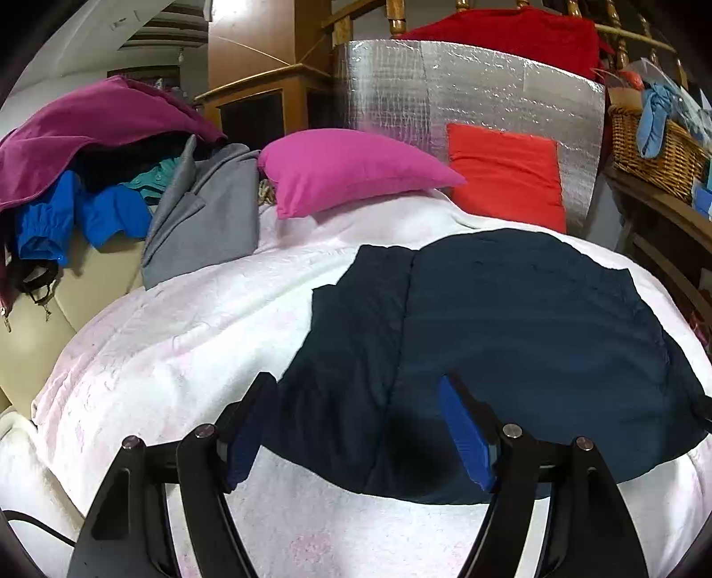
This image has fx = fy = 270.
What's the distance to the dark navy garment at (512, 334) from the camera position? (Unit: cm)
approximately 18.8 cm
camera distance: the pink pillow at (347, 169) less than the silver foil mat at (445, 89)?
yes
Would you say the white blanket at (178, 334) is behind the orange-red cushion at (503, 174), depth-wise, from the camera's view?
no
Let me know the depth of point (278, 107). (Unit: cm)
approximately 66.6 cm
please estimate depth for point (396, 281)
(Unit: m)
approximately 0.272 m
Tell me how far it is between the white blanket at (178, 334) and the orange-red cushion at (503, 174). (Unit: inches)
approximately 34.3 in
